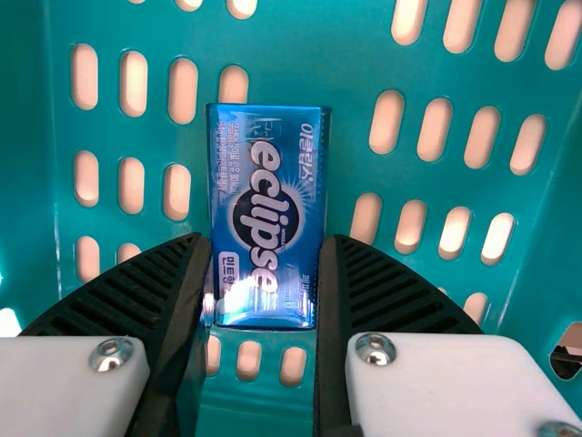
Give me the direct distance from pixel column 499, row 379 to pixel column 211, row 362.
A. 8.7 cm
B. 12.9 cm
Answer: B. 12.9 cm
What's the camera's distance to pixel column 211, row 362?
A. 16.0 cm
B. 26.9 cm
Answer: A. 16.0 cm
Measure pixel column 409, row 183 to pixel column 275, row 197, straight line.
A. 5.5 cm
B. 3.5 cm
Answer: A. 5.5 cm
